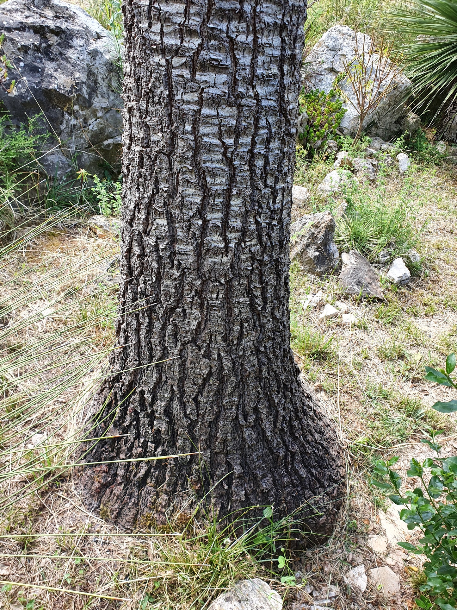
**Question:** I want to know how far pixel [103, 97] is from the camera.
**Answer:** ~2.67 m

**Question:** I want to know how far pixel [234, 205] is from the camera.
**Answer:** ~1.32 m

**Question:** I want to know how far the shrub with tiny leaves at [320, 115] is from the camera.
**Answer:** ~3.46 m

